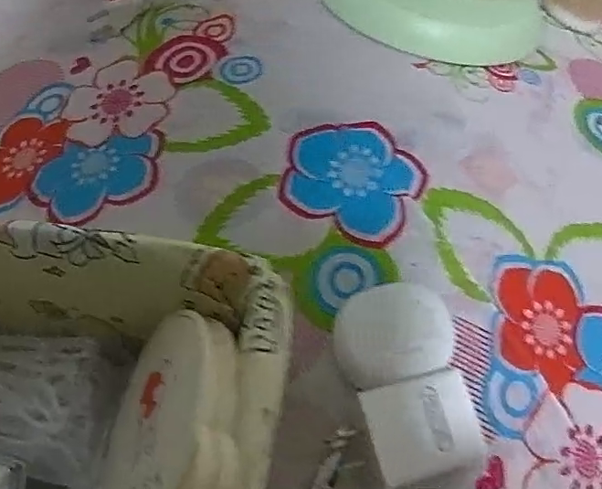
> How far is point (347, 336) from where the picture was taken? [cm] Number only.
23.2
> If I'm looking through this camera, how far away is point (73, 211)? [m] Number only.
0.281
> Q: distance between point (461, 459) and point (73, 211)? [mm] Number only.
223
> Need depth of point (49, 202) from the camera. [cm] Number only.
28.4
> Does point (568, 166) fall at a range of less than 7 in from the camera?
no
